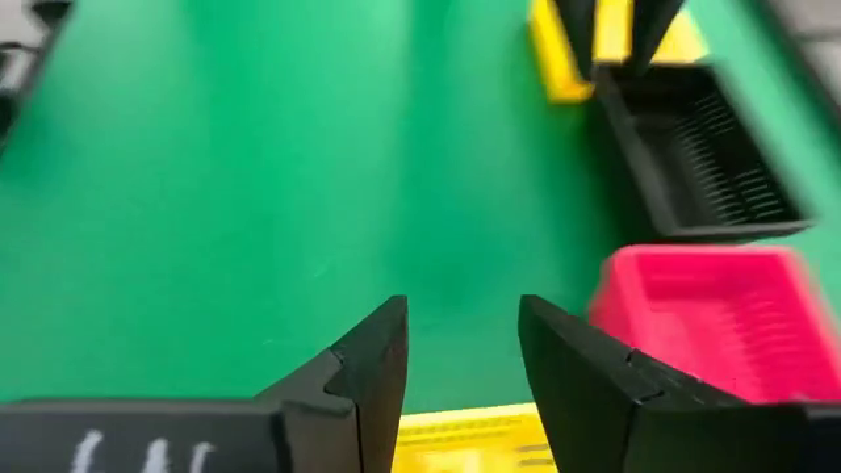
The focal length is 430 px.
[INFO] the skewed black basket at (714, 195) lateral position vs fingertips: Right 20.9 centimeters.
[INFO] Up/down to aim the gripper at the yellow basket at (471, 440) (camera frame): Down.
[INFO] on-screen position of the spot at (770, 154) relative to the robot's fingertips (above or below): Above.
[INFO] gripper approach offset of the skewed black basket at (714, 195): 21.5 centimeters.
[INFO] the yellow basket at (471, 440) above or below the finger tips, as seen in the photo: Below.
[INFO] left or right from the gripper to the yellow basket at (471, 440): Right.
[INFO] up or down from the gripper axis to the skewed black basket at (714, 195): Down.
